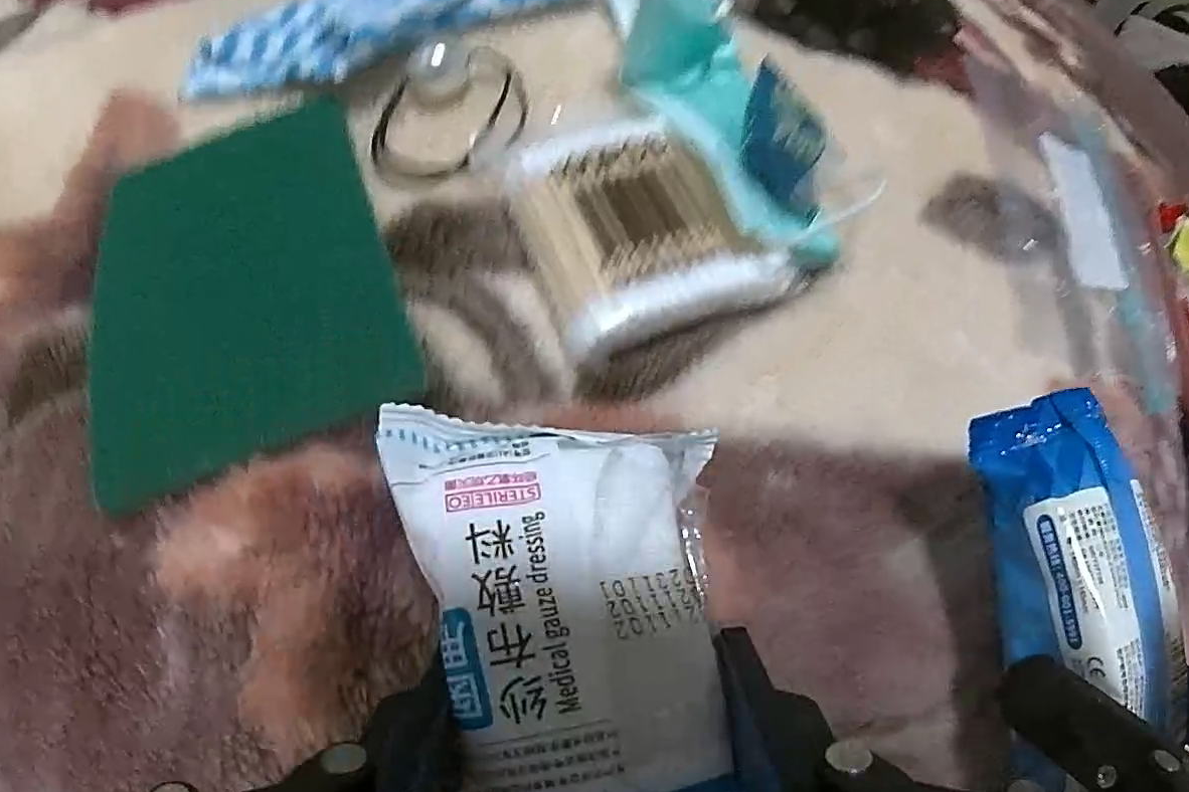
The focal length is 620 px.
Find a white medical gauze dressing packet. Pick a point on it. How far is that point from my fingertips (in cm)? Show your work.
Where the fingertips would meet: at (604, 648), depth: about 13.1 cm
White medical gauze dressing packet: at (548, 539), depth: about 10.0 cm
Forward = object depth - fingertip depth = 10.0 - 13.1 = -3.1 cm
Right of the fingertips: about -0.9 cm
Down from the fingertips: about -2.6 cm
Straight-line distance = sqrt(forward^2 + right^2 + down^2) = sqrt((-3.1)^2 + (-0.9)^2 + (-2.6)^2) = 4.1 cm
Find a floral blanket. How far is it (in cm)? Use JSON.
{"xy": [850, 567], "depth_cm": 15.6}
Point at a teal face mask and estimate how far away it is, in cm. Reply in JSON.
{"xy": [683, 67], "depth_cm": 19.8}
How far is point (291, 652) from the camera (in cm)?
12.7
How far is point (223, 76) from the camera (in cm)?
18.2
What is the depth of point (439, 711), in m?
0.088
